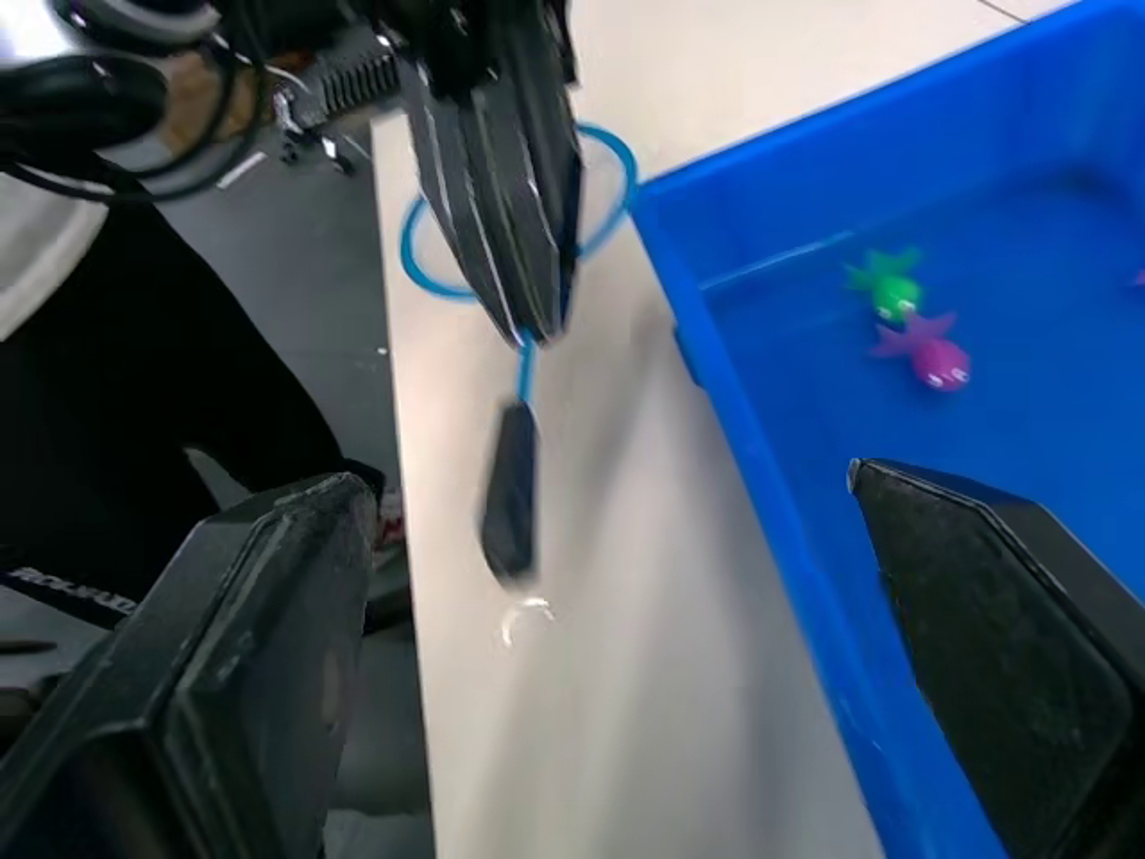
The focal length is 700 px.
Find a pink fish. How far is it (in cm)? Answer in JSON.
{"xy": [940, 362], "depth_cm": 23.8}
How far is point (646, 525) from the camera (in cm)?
26.7
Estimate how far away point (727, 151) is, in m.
0.248
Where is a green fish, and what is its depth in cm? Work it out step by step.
Position in the image: (897, 296)
Endpoints: (850, 286), (918, 286)
Apparent span = 918 - 850 = 68 px
Actual span ~ 2.4 cm
Depth = focal length * actual span / apparent span = 700 * 2.4 / 68 = 24.7 cm
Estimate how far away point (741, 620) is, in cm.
23.7
